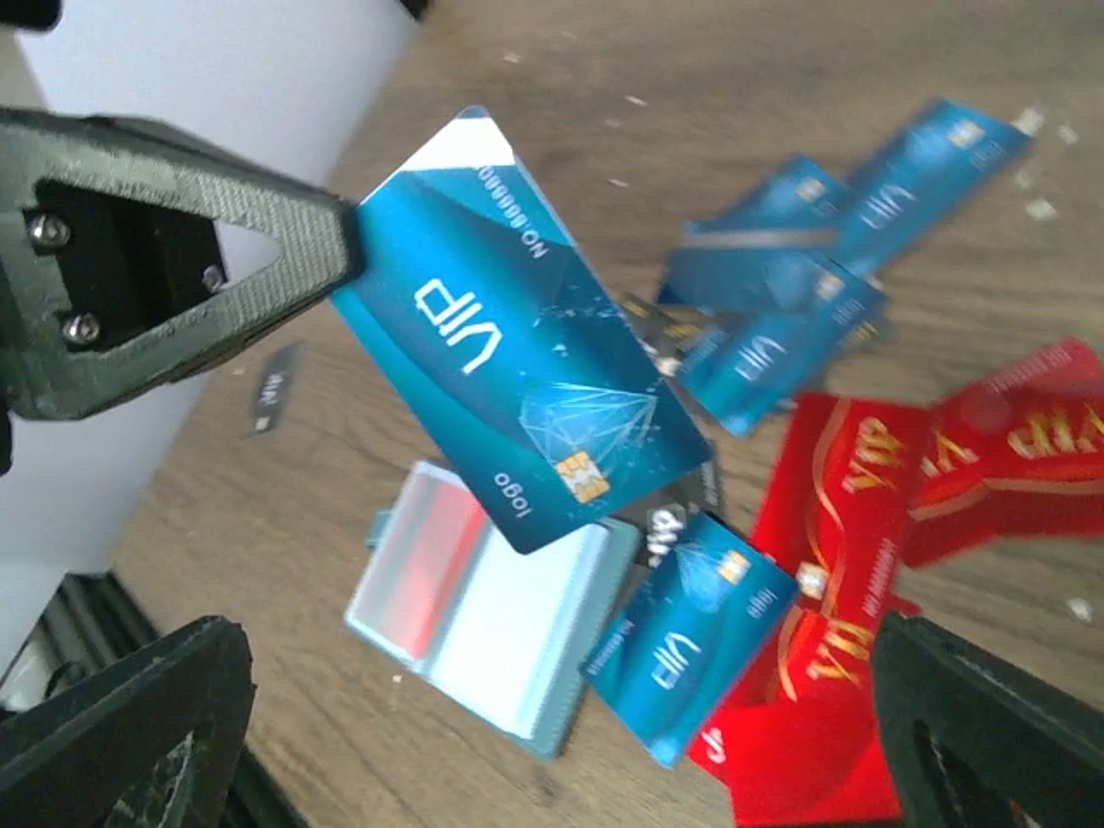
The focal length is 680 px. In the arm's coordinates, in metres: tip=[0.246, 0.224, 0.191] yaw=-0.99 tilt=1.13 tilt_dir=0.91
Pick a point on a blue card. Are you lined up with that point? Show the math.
Blue card: pixel (480, 309)
Spot straight below the gripper: (862, 771)
Gap right in the picture ≈ -0.017 m
Gap up in the picture ≈ 0.072 m
Picture right, in the arm's axes = (cos(yaw), sin(yaw)) = (cos(-0.99), sin(-0.99)) = (0.549, -0.836)
Picture up, in the arm's axes = (-sin(yaw), cos(yaw)) = (0.836, 0.549)
Move = gap right × picture right + gap up × picture up = -0.017 × (0.549, -0.836) + 0.072 × (0.836, 0.549) = (0.051, 0.054) m
New position = tip + move = (0.246, 0.224) + (0.051, 0.054) = (0.297, 0.278) m
Length of the move = √(0.051² + 0.054²) = 0.074 m
Lined up (within 0.02 m)? 0.074 ≥ 0.02, so no
